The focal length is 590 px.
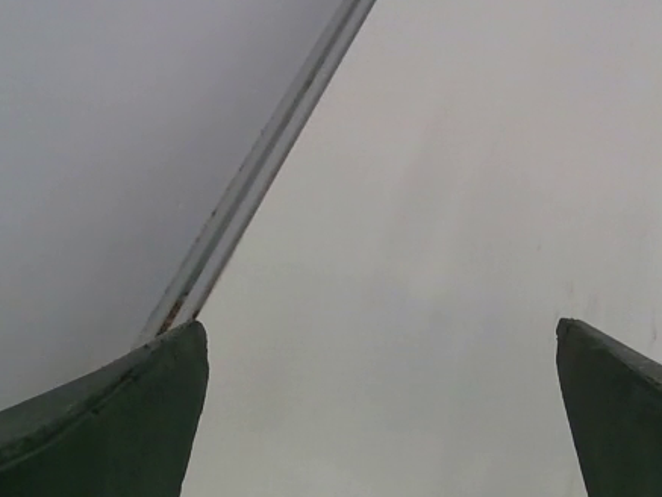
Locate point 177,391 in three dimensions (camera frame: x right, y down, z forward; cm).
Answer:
(-3.3, 3.1, 13.1)

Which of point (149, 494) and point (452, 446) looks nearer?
point (149, 494)

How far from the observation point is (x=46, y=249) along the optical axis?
34.1 centimetres

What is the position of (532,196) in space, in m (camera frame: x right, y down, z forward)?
(0.122, -0.031, 0.347)

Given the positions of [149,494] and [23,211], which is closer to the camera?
[149,494]

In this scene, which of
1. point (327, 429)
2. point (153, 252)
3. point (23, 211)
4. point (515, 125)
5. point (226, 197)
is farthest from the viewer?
point (226, 197)

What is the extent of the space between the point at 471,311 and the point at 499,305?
0.015m

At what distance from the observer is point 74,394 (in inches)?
4.00

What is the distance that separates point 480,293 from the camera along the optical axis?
12.59 inches

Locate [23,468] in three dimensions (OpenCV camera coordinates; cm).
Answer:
(-3.9, 2.8, 7.8)

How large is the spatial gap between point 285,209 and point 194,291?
83 mm

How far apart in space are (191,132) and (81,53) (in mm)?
101

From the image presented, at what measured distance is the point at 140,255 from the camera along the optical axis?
404 millimetres

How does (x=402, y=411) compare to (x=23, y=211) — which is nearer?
(x=402, y=411)

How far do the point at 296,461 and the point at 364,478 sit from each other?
0.036 meters

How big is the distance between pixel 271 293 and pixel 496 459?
159 mm

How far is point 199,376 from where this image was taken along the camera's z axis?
0.479 ft

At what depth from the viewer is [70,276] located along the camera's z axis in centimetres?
35.8

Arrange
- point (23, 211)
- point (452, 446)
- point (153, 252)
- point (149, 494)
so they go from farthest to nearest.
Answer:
point (153, 252) → point (23, 211) → point (452, 446) → point (149, 494)

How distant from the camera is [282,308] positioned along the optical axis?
0.347 metres

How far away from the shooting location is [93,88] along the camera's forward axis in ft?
1.138

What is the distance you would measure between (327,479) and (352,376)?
0.054 metres

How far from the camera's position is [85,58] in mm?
339
